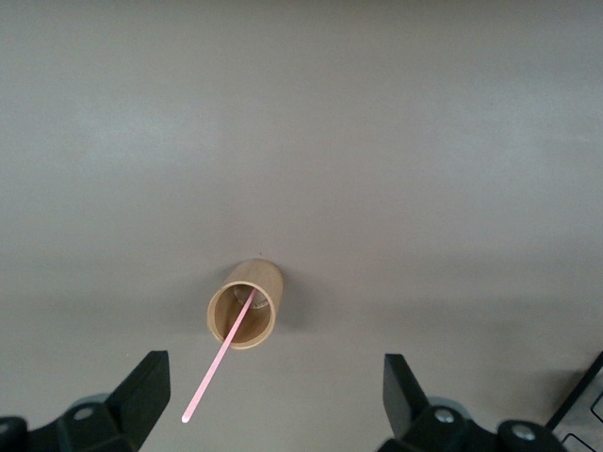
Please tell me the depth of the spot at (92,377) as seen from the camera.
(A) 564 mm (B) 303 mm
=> A
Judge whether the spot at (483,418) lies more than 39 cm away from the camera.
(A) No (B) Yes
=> B
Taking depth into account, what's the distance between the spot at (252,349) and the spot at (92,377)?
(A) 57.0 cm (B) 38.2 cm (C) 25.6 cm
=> C
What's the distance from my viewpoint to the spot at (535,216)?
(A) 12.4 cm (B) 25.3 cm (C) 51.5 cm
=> C
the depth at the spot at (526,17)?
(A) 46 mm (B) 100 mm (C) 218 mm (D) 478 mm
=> D
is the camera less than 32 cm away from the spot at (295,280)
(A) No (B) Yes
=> A
